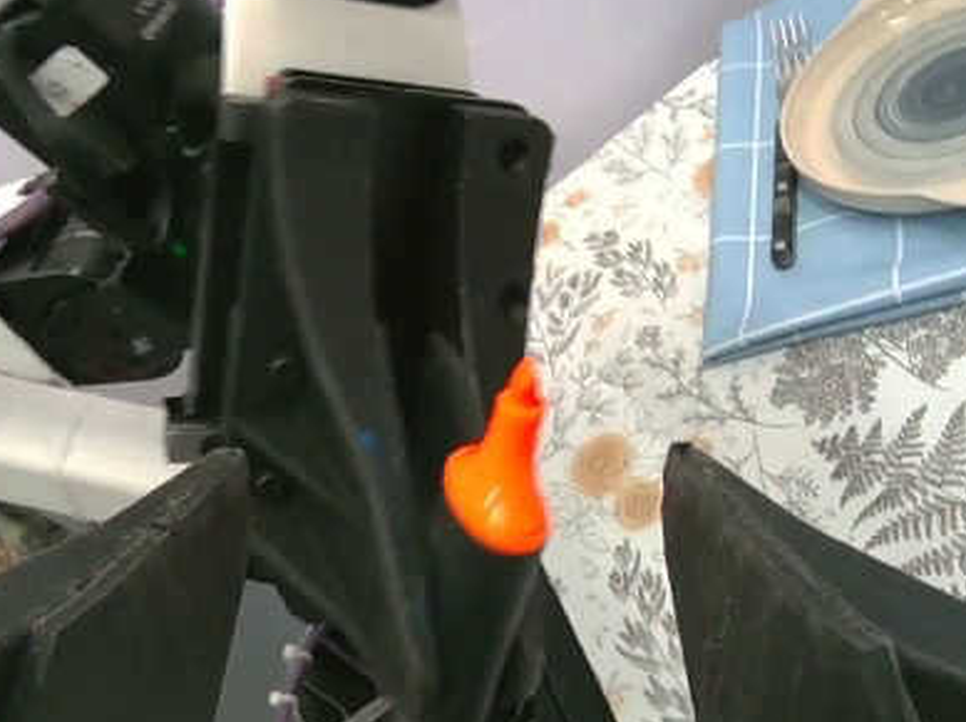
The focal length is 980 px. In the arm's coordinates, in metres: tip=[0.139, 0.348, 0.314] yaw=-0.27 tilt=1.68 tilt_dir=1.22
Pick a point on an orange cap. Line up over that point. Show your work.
Orange cap: pixel (490, 480)
Spot straight below the gripper: (504, 518)
Gap right in the picture ≈ -0.001 m
Gap up in the picture ≈ 0.006 m
Picture right, in the arm's axes = (cos(yaw), sin(yaw)) = (cos(-0.27), sin(-0.27)) = (0.964, -0.267)
Picture up, in the arm's axes = (-sin(yaw), cos(yaw)) = (0.267, 0.964)
Move = gap right × picture right + gap up × picture up = -0.001 × (0.964, -0.267) + 0.006 × (0.267, 0.964) = (0.001, 0.006) m
Goal = tip + move = (0.139, 0.348) + (0.001, 0.006) = (0.140, 0.354) m
Distance to move = √(0.001² + 0.006²) = 0.006 m
Lined up already (within 0.02 m)? 0.006 < 0.02, so yes
